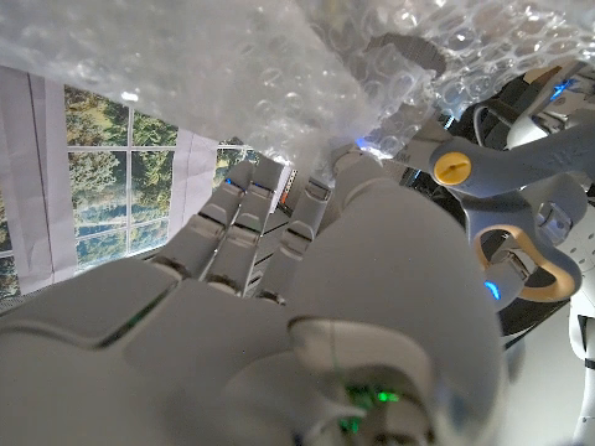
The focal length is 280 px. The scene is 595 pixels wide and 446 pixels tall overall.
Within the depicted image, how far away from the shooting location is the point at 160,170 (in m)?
0.753

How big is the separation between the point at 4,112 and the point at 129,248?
372 mm

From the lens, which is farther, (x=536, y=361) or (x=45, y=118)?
(x=536, y=361)

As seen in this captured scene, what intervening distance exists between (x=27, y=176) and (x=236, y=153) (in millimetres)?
523

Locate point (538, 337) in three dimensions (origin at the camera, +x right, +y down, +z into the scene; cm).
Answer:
(145.4, 63.9, 156.8)

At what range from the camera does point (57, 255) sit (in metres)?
0.641

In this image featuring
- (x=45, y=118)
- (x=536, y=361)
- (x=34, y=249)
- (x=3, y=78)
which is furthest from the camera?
(x=536, y=361)

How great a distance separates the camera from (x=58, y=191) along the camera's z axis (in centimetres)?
59.1

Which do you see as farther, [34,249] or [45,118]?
[34,249]

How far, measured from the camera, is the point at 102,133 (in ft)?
1.989

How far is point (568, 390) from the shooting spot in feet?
3.946

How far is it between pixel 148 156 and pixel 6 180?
25.2 cm

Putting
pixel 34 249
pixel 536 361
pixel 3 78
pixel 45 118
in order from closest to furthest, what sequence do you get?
1. pixel 3 78
2. pixel 45 118
3. pixel 34 249
4. pixel 536 361

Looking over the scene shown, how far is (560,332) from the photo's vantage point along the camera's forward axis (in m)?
1.438

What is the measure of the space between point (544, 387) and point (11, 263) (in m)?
2.123

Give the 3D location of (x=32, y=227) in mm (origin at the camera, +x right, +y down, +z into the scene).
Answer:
(-533, 9, 584)

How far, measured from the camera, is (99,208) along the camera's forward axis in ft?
2.195

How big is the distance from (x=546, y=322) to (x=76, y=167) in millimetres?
2293

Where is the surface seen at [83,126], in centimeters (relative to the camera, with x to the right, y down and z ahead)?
(-42.3, -17.6, 57.6)

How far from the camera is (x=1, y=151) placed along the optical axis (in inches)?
19.88

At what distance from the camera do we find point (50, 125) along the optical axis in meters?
0.537

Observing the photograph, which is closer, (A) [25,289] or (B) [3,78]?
(B) [3,78]

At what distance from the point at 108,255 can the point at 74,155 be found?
0.840 feet
